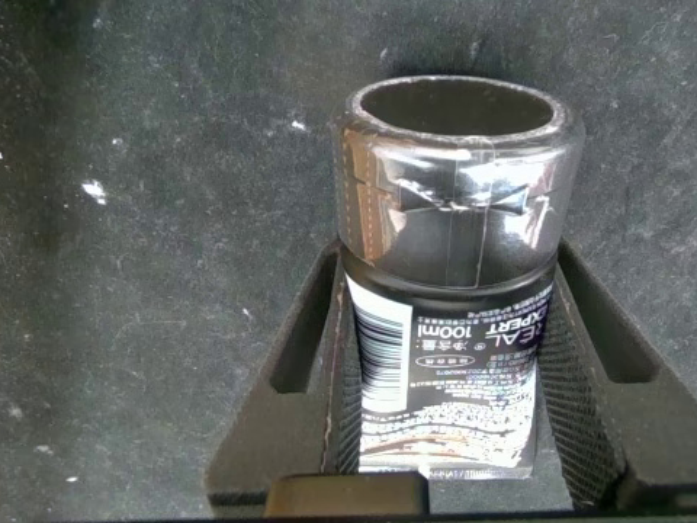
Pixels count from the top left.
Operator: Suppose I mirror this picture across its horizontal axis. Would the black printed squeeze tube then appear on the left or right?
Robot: right
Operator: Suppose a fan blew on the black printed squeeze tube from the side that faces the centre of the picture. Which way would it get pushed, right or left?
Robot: right
